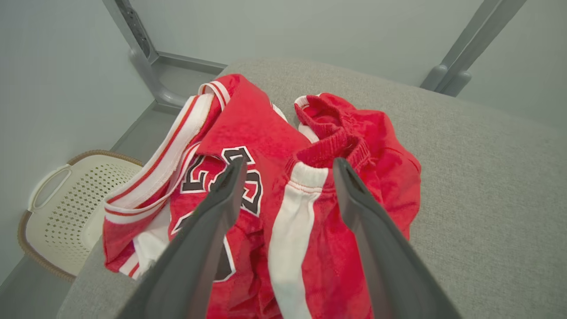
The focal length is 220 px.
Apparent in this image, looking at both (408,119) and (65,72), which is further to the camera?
(65,72)

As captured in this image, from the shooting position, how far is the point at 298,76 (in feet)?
1.155

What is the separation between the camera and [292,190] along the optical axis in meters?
0.132

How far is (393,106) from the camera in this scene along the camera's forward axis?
12.45 inches

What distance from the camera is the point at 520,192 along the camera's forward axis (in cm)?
24.2

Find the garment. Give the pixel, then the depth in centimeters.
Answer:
(376,132), 21.5 centimeters

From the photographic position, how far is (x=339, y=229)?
15.6cm

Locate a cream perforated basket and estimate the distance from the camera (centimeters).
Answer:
(66, 200), 49.5 centimeters

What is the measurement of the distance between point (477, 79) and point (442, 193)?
1.808 feet

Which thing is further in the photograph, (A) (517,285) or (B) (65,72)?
(B) (65,72)

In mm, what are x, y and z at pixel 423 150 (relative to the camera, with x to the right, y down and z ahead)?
(178, -1, 270)

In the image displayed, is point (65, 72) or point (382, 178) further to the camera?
point (65, 72)

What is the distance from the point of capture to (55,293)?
1.479 feet

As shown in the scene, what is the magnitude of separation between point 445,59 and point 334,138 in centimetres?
60.3

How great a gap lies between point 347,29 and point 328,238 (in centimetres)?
59.6

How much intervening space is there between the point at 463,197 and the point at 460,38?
48.9 cm

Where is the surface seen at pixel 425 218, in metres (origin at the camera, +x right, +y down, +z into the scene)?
(0.151, 0.071, 0.224)

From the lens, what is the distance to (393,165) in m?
0.184

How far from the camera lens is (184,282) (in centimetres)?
5.4
